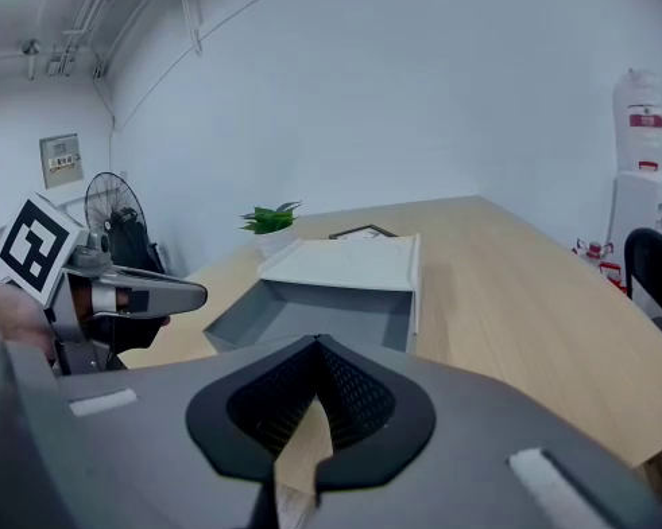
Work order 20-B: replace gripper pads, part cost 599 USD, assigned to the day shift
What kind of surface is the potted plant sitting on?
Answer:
A light wood tabletop
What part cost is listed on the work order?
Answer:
599 USD
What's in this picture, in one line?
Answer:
A gripper's view of an open box and a potted plant on a table, with a second hand-held gripper on the left.
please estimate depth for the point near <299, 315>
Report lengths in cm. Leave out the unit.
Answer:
31.8
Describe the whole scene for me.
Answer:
A gripper with dark, textured jaws is in the foreground, facing a light wood table with an open grey and white box and a potted green plant on it. On the left, a hand holds another gripper with a black-and-white marker cube, with a fan behind it. The walls are plain and pale, and there's a water bottle and part of a black chair on the right.
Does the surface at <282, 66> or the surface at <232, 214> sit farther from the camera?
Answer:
surface at <232, 214>
